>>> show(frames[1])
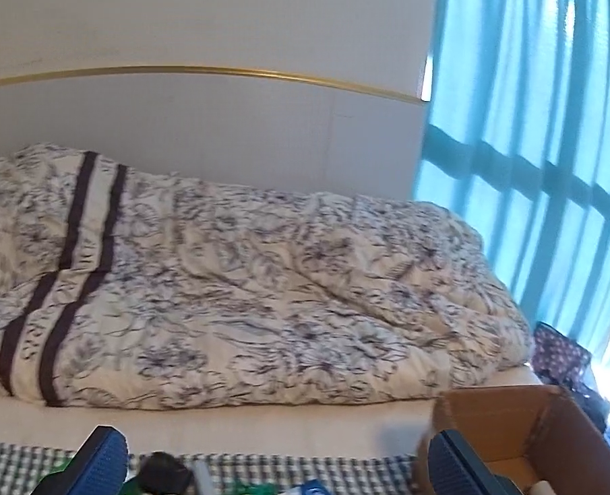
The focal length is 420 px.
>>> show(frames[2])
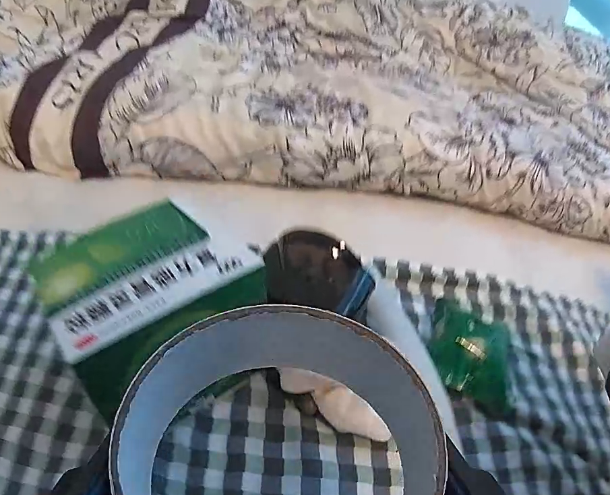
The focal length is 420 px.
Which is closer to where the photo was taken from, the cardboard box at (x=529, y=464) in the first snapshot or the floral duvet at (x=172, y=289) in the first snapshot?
cardboard box
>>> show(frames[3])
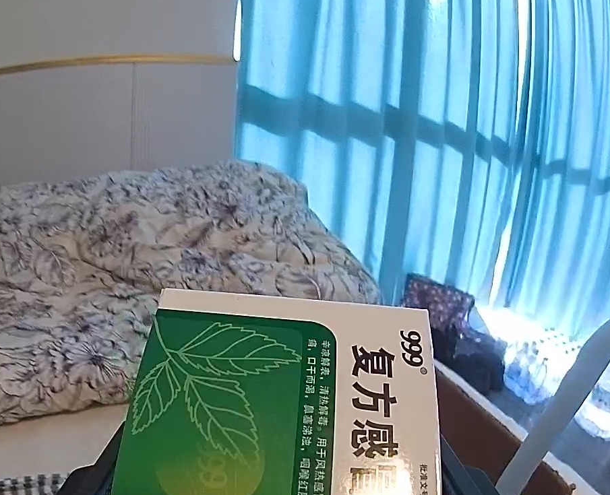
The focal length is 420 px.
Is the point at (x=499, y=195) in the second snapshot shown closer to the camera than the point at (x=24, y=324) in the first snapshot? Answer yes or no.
yes
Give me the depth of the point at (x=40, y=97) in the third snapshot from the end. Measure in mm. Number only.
1117
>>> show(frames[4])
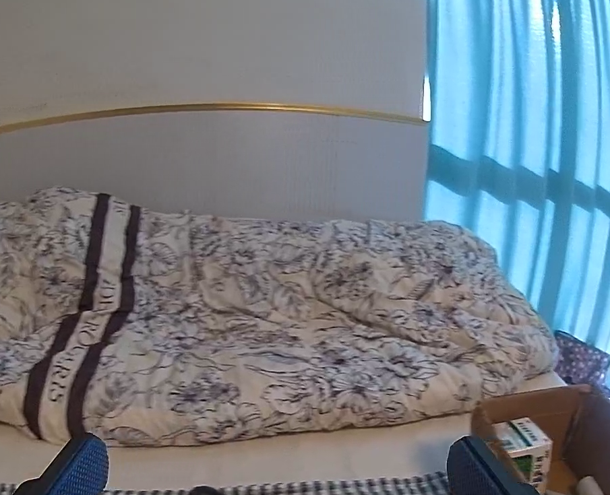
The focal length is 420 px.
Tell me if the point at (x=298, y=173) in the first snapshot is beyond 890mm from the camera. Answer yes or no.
yes
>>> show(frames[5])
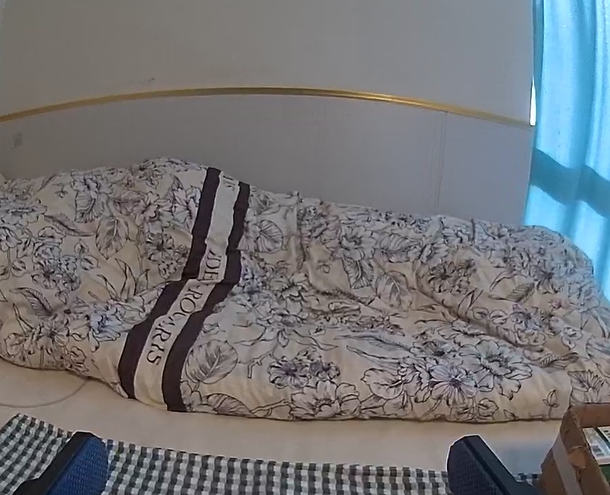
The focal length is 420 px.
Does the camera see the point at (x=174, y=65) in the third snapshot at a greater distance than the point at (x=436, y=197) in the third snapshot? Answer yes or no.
no
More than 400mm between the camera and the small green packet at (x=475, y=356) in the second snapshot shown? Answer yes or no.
no
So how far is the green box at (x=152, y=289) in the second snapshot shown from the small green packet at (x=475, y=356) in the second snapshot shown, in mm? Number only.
182
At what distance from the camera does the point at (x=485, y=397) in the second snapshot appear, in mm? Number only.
222
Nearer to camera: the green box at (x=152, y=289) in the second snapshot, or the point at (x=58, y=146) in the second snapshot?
green box at (x=152, y=289) in the second snapshot
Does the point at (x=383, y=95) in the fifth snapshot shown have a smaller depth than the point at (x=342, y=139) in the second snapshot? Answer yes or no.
no
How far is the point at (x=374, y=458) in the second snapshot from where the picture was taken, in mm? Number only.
192
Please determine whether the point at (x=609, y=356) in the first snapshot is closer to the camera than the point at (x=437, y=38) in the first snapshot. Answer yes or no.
no
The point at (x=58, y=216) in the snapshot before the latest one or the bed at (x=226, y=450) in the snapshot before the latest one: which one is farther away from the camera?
point at (x=58, y=216) in the snapshot before the latest one
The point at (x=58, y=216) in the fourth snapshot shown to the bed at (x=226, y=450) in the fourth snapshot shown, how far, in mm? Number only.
661
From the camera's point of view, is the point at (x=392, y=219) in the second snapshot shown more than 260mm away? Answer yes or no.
yes
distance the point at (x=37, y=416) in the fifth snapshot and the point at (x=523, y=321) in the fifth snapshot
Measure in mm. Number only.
931
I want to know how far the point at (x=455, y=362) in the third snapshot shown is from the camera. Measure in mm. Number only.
1734
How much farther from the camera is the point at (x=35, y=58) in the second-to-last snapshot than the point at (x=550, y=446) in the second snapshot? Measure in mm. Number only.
915
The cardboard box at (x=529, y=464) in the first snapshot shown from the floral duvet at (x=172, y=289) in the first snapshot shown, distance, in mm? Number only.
765
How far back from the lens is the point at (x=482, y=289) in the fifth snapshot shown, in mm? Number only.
824
